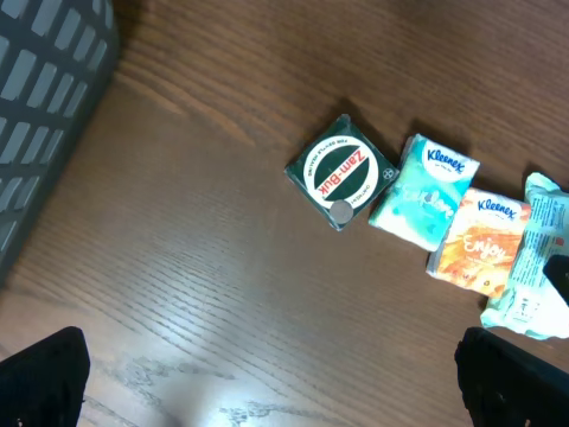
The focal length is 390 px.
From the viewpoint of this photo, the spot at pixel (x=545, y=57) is 311 millimeters away.
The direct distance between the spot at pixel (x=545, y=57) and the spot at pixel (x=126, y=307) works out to 395 millimeters.
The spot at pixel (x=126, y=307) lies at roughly 314 millimeters from the camera.
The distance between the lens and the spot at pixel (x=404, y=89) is 310 millimeters.
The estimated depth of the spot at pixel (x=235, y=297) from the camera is 316 millimeters.
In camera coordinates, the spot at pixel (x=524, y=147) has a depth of 315 millimeters.
